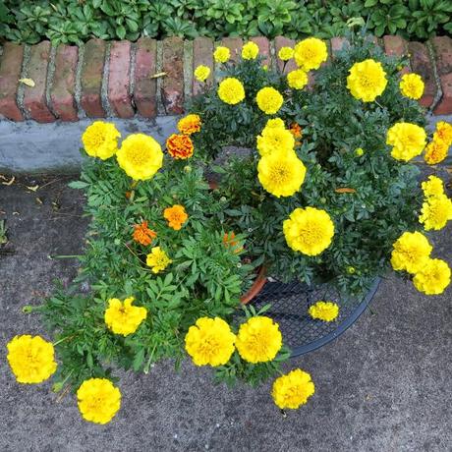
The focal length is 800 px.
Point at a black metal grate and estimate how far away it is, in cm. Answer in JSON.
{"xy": [299, 315], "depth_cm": 153.7}
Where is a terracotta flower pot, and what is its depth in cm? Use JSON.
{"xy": [255, 286], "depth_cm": 147.4}
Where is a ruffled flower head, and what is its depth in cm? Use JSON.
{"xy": [309, 231], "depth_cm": 120.8}
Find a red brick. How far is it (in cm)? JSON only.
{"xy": [39, 84], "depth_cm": 165.1}
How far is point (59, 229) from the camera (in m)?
1.876
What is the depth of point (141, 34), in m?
1.734
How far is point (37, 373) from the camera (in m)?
1.194
